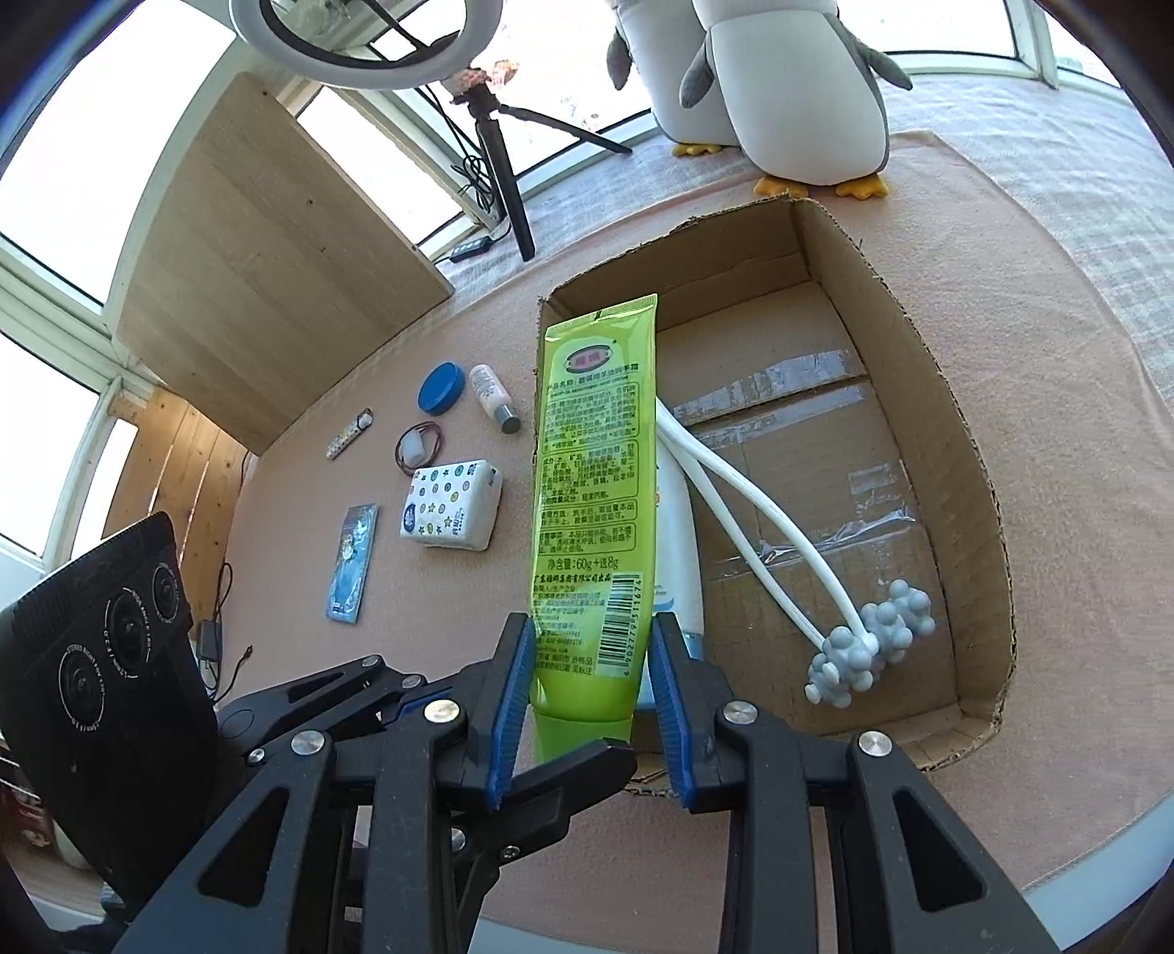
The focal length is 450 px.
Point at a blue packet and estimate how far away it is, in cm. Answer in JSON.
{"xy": [353, 562], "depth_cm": 36.7}
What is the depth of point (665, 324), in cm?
26.8
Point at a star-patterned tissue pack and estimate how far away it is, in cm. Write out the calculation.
Location: (452, 506)
Edge pixels: (446, 547), (456, 462)
Size in pixels = sqrt((456 - 446)^2 + (547 - 462)^2) = 86 px
Actual size ≈ 5.7 cm
Distance from the camera = focal length * actual size / size in pixels = 450 * 5.7 / 86 = 29.8 cm
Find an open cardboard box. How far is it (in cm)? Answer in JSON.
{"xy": [947, 411], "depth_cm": 12.1}
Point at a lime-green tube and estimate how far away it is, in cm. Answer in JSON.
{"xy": [591, 470], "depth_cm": 12.6}
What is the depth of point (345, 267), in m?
0.418
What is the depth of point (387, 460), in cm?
40.2
